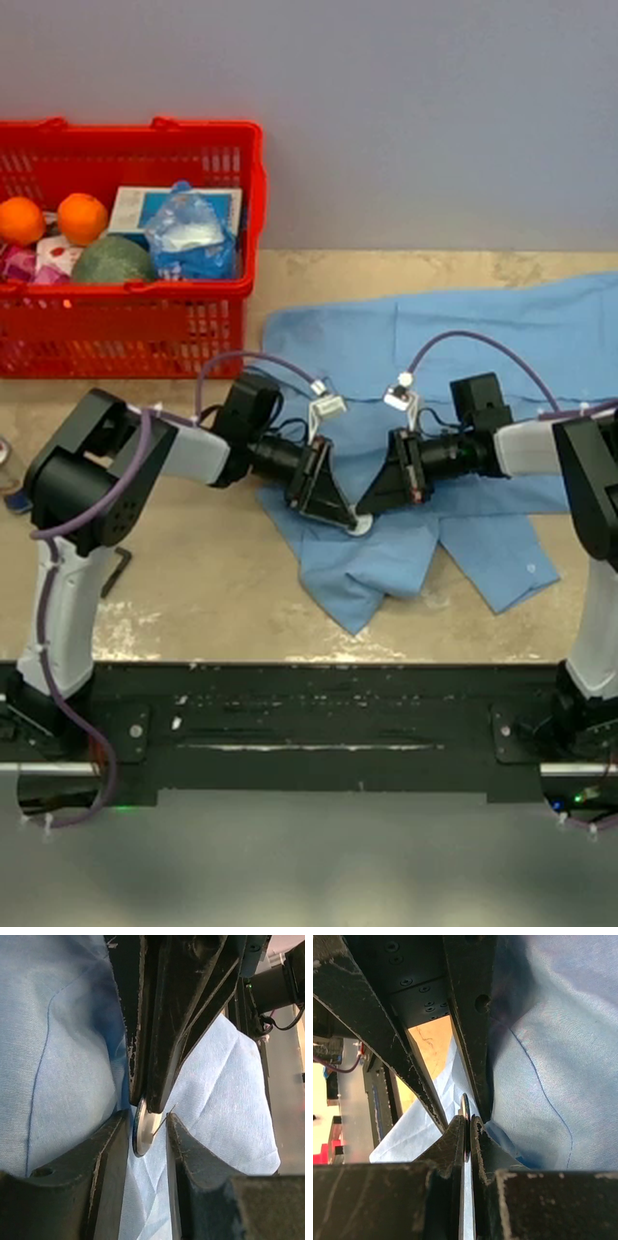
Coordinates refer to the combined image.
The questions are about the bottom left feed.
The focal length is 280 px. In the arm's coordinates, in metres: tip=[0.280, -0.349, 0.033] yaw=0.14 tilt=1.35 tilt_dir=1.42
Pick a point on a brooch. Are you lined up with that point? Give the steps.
Brooch: pixel (141, 1136)
Spot straight below the gripper: (147, 1116)
Gap right in the picture ≈ -0.009 m
Gap up in the picture ≈ -0.012 m
Picture right, in the arm's axes = (cos(yaw), sin(yaw)) = (cos(0.14), sin(0.14)) = (0.990, 0.140)
Picture up, in the arm's axes = (-sin(yaw), cos(yaw)) = (-0.140, 0.990)
Move = gap right * picture right + gap up * picture up = -0.009 * (0.990, 0.140) + (-0.012) * (-0.140, 0.990) = (-0.007, -0.013) m
Target = tip + move = (0.280, -0.349) + (-0.007, -0.013) = (0.273, -0.362) m
Distance to move = sqrt((-0.007)^2 + (-0.013)^2) = 0.015 m
Lined up (within 0.02 m)? 0.015 < 0.02, so yes
